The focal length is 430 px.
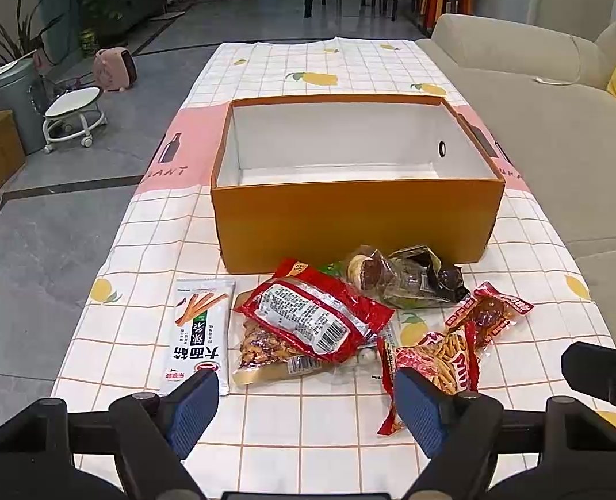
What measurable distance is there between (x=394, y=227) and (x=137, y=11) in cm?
354.0

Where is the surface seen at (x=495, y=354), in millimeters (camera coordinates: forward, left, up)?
(386, -185, -101)

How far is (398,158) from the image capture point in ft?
2.038

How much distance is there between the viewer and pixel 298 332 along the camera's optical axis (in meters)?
0.370

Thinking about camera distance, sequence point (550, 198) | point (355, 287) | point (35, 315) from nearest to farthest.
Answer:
point (355, 287) < point (550, 198) < point (35, 315)

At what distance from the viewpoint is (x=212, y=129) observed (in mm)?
730

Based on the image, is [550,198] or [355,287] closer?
[355,287]

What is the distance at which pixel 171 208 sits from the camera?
0.563 meters

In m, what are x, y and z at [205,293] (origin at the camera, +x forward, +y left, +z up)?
(0.436, 0.107, -0.045)

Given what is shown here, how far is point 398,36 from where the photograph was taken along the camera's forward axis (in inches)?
107.44

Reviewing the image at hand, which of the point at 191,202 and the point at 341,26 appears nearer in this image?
the point at 191,202

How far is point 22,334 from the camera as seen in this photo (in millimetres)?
897

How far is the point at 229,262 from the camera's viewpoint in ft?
1.501

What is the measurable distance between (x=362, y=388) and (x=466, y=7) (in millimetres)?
2943

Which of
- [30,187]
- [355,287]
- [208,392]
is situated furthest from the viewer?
[30,187]

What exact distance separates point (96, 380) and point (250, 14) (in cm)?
363.9

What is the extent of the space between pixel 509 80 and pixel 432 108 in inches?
22.00

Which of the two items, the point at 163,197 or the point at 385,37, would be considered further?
the point at 385,37

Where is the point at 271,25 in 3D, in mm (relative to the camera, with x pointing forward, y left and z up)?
(2969, 278, 1730)

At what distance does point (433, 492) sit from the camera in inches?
2.38

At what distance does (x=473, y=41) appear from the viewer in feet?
3.530

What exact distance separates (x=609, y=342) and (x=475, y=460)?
45.0 cm

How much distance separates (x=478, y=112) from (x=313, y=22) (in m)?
2.654
